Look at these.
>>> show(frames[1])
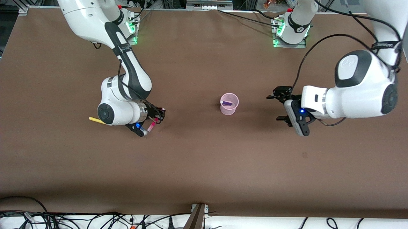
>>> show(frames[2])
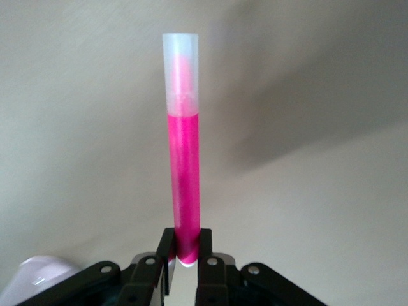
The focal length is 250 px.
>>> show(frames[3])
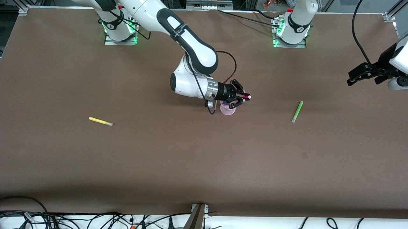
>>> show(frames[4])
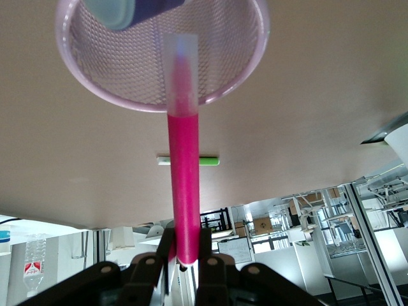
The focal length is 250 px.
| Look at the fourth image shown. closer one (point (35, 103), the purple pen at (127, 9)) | purple pen at (127, 9) |
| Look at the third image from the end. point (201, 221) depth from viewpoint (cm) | 27.4 |
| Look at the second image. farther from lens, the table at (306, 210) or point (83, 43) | table at (306, 210) |
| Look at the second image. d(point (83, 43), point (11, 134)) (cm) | 12.2 |
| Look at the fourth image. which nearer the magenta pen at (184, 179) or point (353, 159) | magenta pen at (184, 179) |
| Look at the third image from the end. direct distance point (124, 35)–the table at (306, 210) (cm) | 22.7 |
